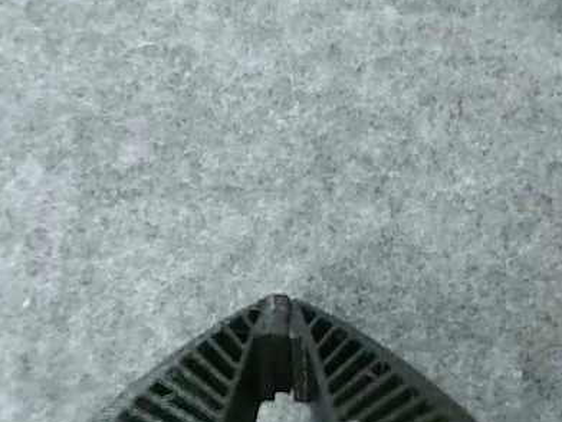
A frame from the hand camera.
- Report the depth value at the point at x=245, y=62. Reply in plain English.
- The camera is 5.7 inches from the point at x=245, y=62.
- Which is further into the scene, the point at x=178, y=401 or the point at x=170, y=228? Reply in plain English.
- The point at x=170, y=228 is farther.
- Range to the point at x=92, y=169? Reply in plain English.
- Somewhere near 5.8 inches.
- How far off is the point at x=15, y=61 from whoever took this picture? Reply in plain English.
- Somewhere near 6.0 inches.
